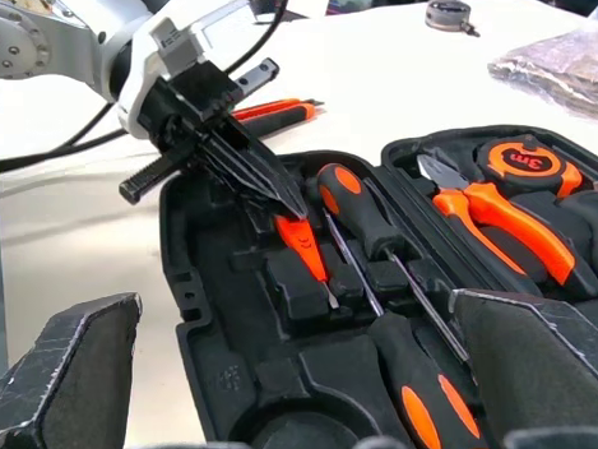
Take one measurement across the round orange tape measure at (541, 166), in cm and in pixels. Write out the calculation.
Physical size ≈ 6.0 cm
Endpoints: (479, 165), (575, 167)
Size in the image = √((575 − 479)² + (167 − 165)²) = 96 px
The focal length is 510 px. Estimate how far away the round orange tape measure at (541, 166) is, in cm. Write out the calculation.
Depth = focal length × physical size / size in the image = 510 × 6.0 / 96 = 31.9 cm
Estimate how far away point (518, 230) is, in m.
0.282
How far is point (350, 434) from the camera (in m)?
0.198
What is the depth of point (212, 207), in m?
0.316
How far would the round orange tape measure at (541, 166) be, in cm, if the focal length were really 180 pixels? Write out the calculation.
Depth = focal length × physical size / size in the image = 180 × 6.0 / 96 = 11.2 cm
